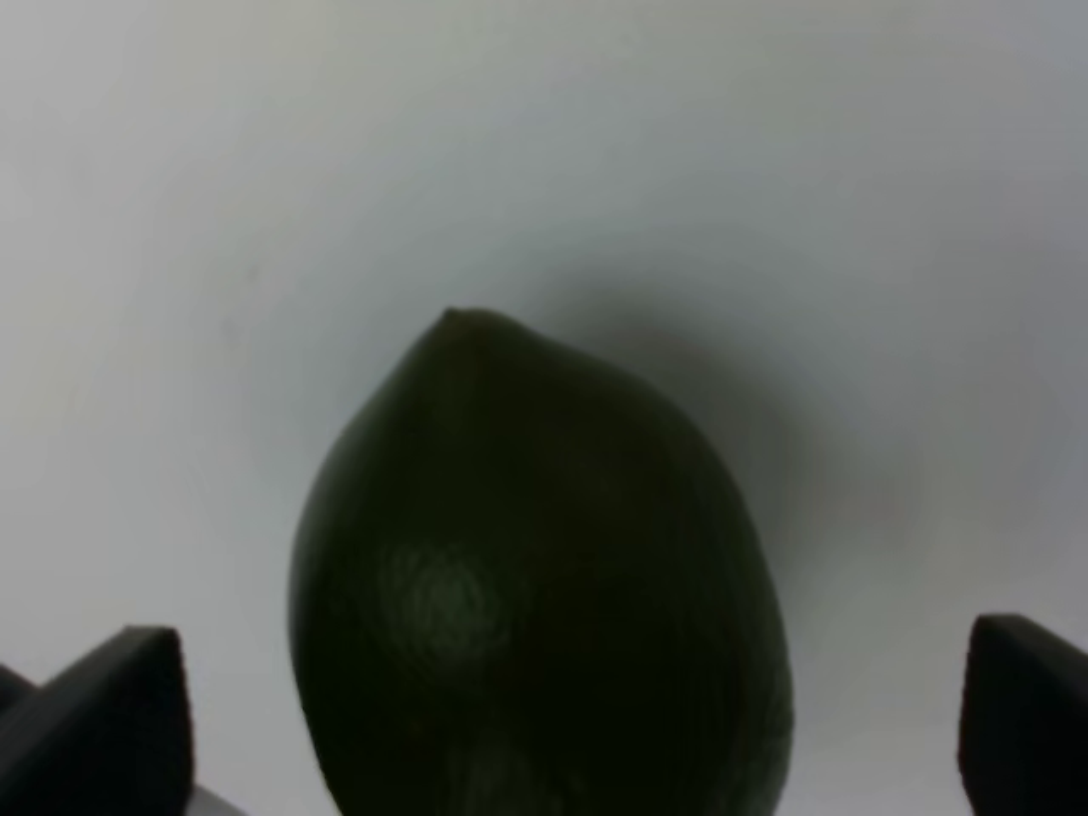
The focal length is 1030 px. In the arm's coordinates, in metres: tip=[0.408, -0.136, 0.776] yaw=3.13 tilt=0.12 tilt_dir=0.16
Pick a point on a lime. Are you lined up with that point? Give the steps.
Lime: at (544, 580)
Going straight down, the gripper lands at: (569, 666)
Gap right in the picture: about -0.002 m
Gap up in the picture: about 0.019 m
Picture right, in the arm's axes = (cos(yaw), sin(yaw)) = (cos(3.13), sin(3.13)) = (-1.000, 0.012)
Picture up, in the arm's axes = (-sin(yaw), cos(yaw)) = (-0.012, -1.000)
Move = gap right * picture right + gap up * picture up = -0.002 * (-1.000, 0.012) + 0.019 * (-0.012, -1.000) = (0.002, -0.019) m
Target = tip + move = (0.408, -0.136) + (0.002, -0.019) = (0.410, -0.155) m
Distance to move = sqrt(0.002^2 + (-0.019)^2) = 0.019 m
Lined up (within 0.02 m)? 0.019 < 0.02, so yes
